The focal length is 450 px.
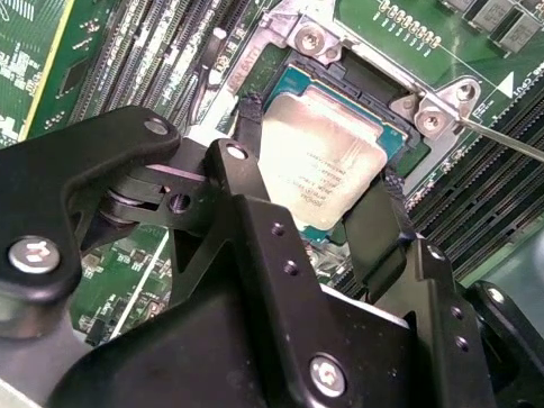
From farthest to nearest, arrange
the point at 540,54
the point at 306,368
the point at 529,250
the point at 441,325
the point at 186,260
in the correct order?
the point at 529,250 > the point at 540,54 > the point at 186,260 > the point at 441,325 > the point at 306,368

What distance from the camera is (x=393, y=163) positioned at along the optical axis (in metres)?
0.151

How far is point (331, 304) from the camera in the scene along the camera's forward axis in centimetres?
8.6

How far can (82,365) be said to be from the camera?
0.189 ft

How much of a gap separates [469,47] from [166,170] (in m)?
0.097

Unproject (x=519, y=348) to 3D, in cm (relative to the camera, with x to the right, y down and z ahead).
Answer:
(5.5, 3.2, 9.9)

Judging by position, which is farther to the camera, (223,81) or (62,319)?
(223,81)

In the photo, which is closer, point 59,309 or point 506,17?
point 59,309

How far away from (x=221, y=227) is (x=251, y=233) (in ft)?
0.043

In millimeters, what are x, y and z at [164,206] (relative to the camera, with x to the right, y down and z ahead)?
(-25, 0, 103)

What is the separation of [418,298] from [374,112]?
6.5 cm

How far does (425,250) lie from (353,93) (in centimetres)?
5.3

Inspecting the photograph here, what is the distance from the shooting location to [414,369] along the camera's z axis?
0.082 meters

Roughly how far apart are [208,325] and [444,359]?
0.138ft

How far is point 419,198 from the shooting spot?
161mm

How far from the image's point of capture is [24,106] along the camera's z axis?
6.04 inches

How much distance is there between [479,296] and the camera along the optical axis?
0.113 meters

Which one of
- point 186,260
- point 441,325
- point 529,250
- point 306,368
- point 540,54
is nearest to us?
point 306,368

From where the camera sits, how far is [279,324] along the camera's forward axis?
0.217 ft

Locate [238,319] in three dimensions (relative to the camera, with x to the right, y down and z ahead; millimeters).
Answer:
(-5, 19, 72)

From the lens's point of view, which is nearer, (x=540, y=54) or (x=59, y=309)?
(x=59, y=309)

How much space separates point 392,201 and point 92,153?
8.9 cm

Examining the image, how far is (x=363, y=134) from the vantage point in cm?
14.0
